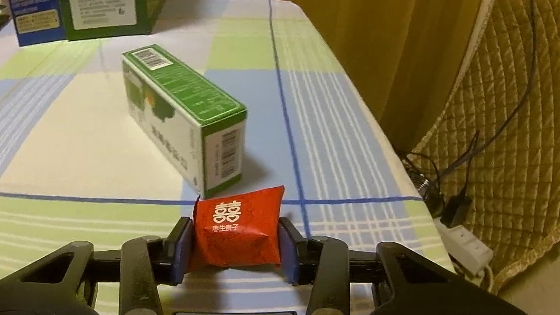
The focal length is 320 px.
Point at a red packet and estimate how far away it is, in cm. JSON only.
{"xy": [237, 229], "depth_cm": 13.3}
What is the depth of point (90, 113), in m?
0.265
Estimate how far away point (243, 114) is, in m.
0.174
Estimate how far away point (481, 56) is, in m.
0.492
